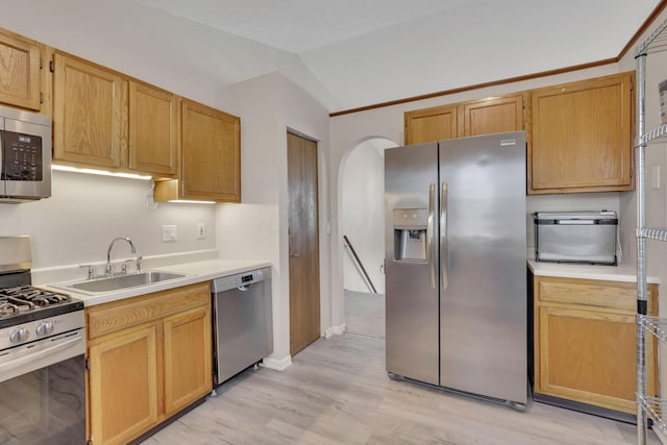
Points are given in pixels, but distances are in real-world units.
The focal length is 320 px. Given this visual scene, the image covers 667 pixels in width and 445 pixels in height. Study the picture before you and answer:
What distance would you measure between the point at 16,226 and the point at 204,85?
1.76 m

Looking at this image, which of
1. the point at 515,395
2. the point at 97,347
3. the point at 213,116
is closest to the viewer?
the point at 97,347

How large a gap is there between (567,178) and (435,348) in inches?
61.5

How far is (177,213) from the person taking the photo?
2693 mm

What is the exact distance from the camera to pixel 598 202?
7.97 feet

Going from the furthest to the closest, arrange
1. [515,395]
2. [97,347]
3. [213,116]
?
[213,116] → [515,395] → [97,347]

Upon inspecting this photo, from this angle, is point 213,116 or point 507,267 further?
point 213,116

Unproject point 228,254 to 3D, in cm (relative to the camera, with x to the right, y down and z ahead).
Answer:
(-98, 30, 295)

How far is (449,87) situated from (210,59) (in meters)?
2.18

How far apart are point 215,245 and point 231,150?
915 millimetres

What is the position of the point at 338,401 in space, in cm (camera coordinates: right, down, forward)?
(3, 126, 221)

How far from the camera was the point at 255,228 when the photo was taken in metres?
2.79

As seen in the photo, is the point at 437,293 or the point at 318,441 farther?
the point at 437,293

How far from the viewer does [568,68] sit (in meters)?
2.49

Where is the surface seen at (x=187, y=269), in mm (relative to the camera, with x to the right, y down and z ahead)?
(-1133, 363, 2438)

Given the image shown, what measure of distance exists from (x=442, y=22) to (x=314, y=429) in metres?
3.01

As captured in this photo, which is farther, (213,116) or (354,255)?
(354,255)

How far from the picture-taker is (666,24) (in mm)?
1103

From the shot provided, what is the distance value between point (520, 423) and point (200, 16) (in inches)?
140

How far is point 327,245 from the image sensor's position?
11.4ft

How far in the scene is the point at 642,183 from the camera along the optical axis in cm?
132

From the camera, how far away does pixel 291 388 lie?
239cm

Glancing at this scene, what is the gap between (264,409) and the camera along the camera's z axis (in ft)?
6.99
